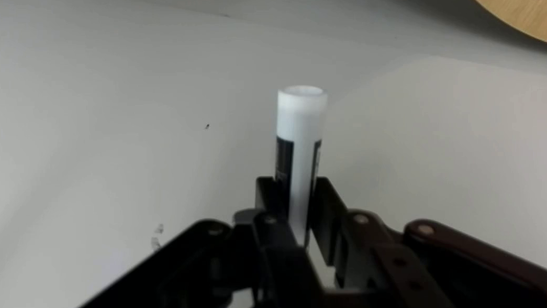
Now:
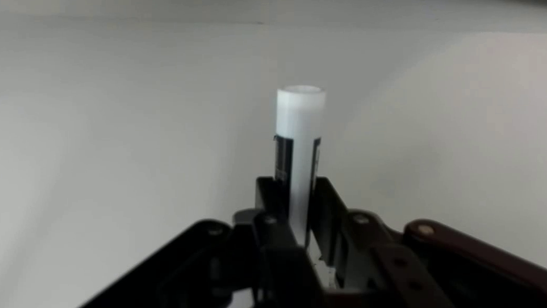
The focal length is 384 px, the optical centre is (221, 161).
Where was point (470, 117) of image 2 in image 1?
[400, 131]
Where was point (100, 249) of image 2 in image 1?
[4, 212]
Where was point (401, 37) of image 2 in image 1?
[356, 48]
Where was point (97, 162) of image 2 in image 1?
[23, 127]
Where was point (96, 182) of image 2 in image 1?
[17, 146]
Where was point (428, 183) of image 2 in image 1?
[344, 186]
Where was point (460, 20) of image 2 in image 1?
[417, 42]
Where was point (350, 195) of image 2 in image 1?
hidden
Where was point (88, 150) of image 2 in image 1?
[17, 114]
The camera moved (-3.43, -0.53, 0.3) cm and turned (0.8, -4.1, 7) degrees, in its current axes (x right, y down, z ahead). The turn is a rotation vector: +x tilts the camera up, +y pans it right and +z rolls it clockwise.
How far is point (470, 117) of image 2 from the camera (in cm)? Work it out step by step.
Match in image 1: (400, 131)
Lens distortion: small
Without the rotation = (400, 131) rotated by (-0.8, 4.1, -7) degrees = (429, 111)
Shift in x = 429 - 470 = -41 px
Pixels from centre = 429 - 221 = 208 px
Depth = (focal length · move right - pixels from centre · move ahead) / shift = (384 · (-3.43) - 208 · 0.3) / (-41) = (-1317.12 - 62.4) / (-41) = -1379.52 / (-41) = 33.6 cm
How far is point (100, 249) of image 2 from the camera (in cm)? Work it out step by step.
Match in image 1: (4, 212)
Lens distortion: small
Without the rotation = (4, 212) rotated by (-0.8, 4.1, -7) degrees = (46, 239)
Shift in x = 46 - 100 = -54 px
Pixels from centre = 46 - 221 = -175 px
Depth = (focal length · move right - pixels from centre · move ahead) / shift = (384 · (-3.43) - (-175) · 0.3) / (-54) = (-1317.12 - (-52.5)) / (-54) = -1264.62 / (-54) = 23.4 cm
